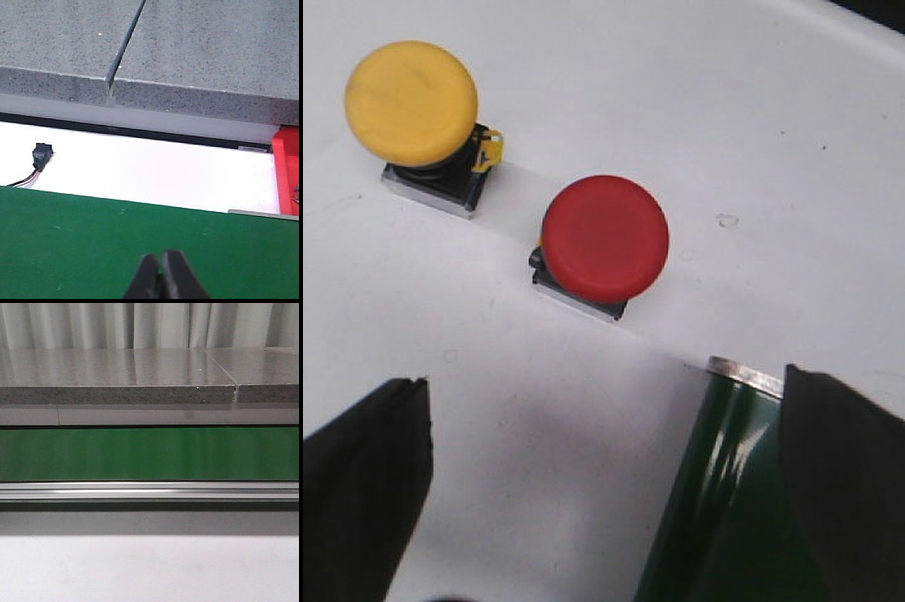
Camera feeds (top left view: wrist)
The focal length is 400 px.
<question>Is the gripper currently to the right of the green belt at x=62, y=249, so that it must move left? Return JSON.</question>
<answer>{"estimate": true}</answer>
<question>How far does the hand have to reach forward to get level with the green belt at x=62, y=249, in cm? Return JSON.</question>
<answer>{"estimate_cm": 20.6}</answer>
